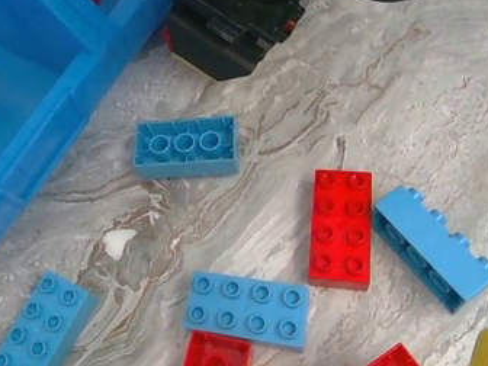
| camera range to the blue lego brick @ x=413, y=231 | 29.0 centimeters |
